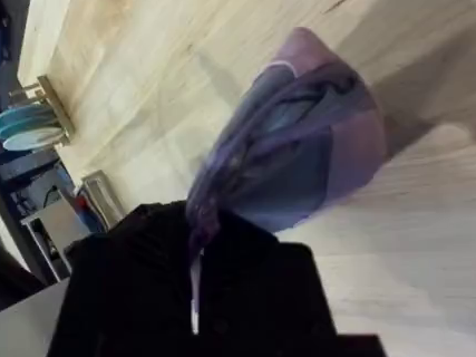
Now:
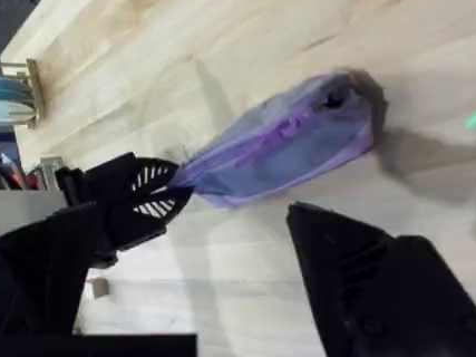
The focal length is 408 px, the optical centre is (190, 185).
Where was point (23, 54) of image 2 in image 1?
[34, 71]
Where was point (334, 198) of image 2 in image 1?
[418, 204]
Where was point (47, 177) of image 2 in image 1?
[94, 196]
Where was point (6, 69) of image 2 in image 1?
[26, 91]
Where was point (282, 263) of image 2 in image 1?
[365, 280]
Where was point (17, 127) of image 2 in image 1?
[55, 145]
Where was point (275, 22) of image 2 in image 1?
out of view
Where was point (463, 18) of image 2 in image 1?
out of view
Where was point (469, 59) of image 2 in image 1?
out of view
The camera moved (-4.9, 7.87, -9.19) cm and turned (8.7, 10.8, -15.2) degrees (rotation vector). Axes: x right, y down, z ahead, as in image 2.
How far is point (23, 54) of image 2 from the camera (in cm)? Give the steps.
In image 1: (34, 71)
Lens distortion: small
With the camera's turn undone = (34, 71) rotated by (-8.7, -10.8, 15.2) degrees = (-22, 80)
Parallax in x = -22 − 23 = -45 px
Pixels from centre = -22 − 190 = -212 px
Depth = (focal length × move right − pixels from centre × move ahead) ÷ parallax = (408 × (-4.9) − (-212) × (-9.19)) ÷ (-45) = (-1999.2 − 1948.28) ÷ (-45) = -3947.48 ÷ (-45) = 87.7 cm
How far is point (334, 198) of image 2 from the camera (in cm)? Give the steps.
In image 1: (418, 204)
Lens distortion: small
With the camera's turn undone = (418, 204) rotated by (-8.7, -10.8, 15.2) degrees = (311, 309)
Parallax in y = 309 − 198 = 111 px
Pixels from centre = 309 − 185 = 124 px
Depth = (focal length × move down − pixels from centre × move ahead) ÷ parallax = (408 × 7.87 − 124 × (-9.19)) ÷ 111 = (3210.96 − (-1139.56)) ÷ 111 = 4350.52 ÷ 111 = 39.2 cm
